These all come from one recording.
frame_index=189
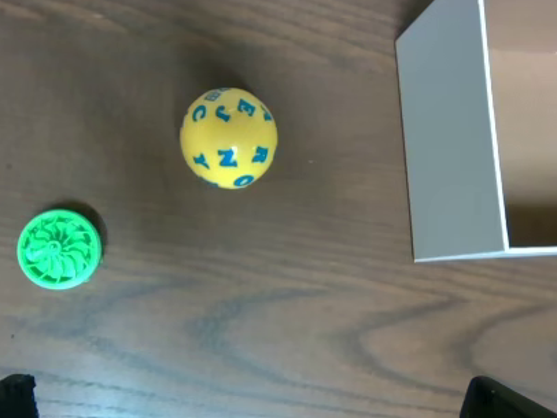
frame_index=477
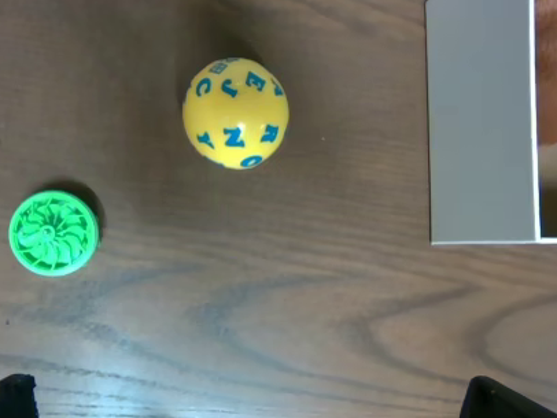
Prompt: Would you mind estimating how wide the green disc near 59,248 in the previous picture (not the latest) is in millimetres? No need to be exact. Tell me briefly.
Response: 53 mm, roughly.

